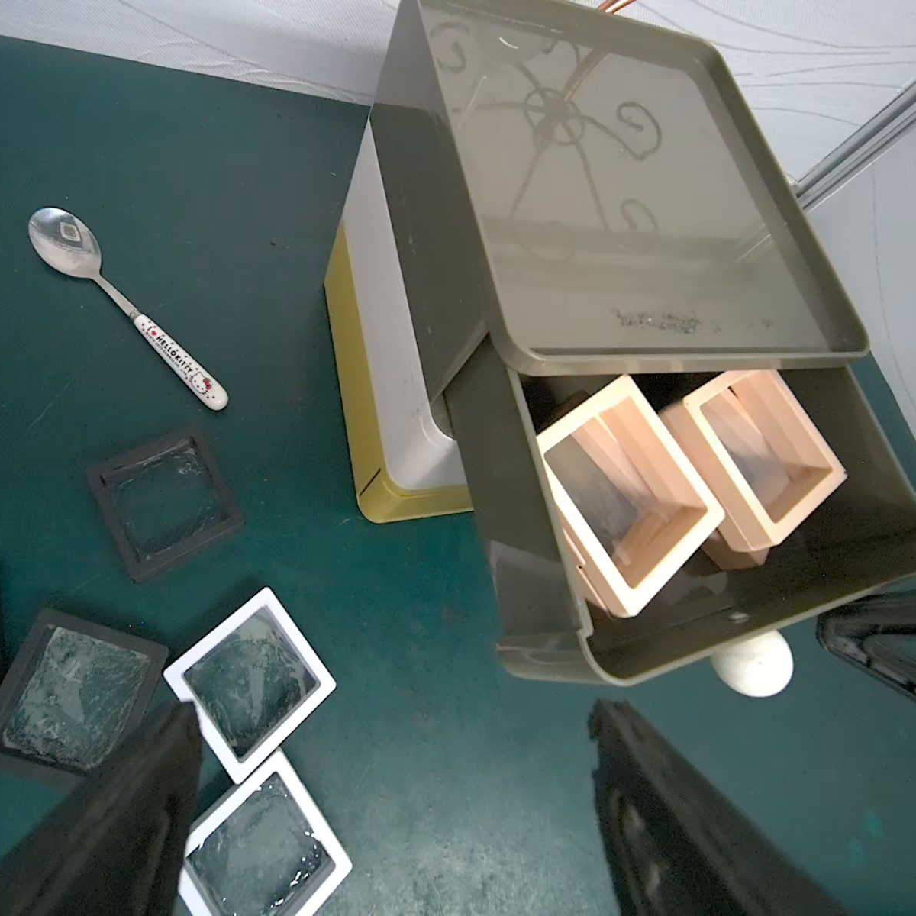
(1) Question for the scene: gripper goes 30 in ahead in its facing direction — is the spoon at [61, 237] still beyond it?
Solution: No
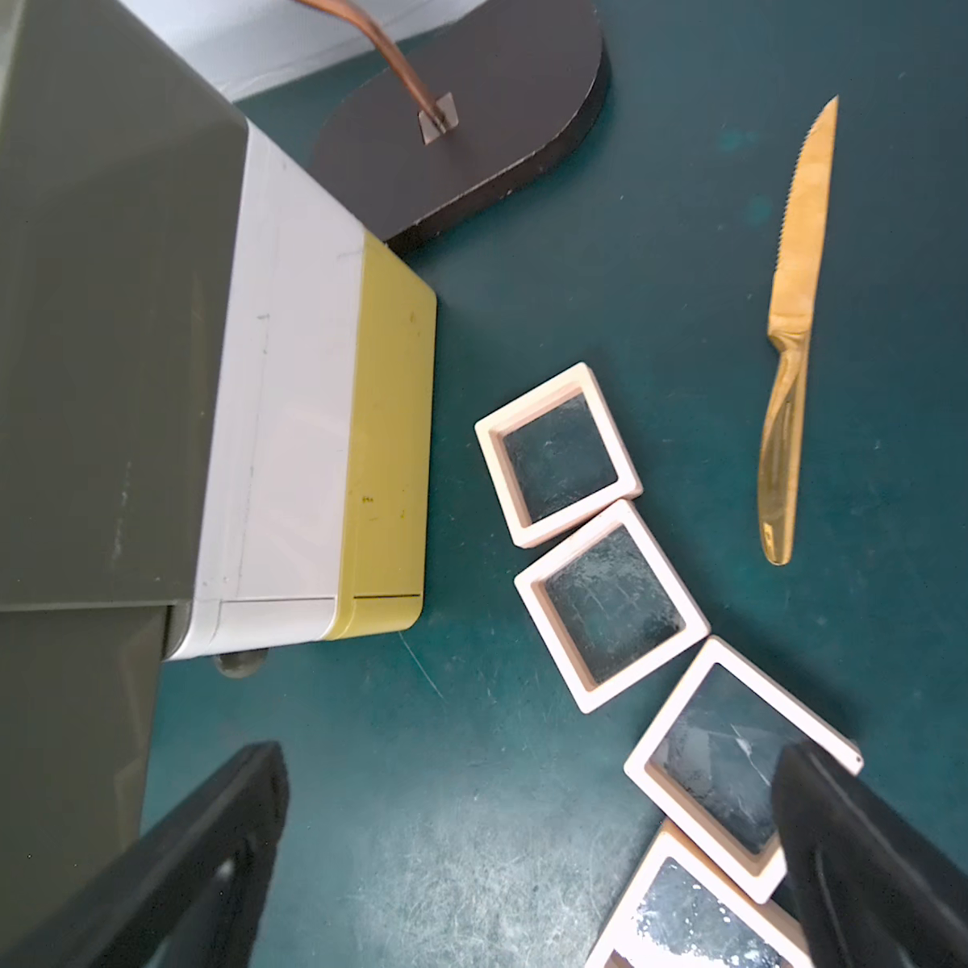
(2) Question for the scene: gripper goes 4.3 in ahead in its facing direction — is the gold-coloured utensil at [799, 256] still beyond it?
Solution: Yes
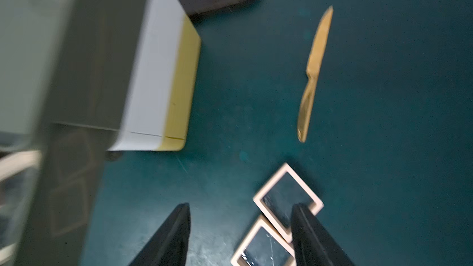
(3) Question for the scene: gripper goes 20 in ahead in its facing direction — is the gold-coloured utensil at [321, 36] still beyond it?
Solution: No
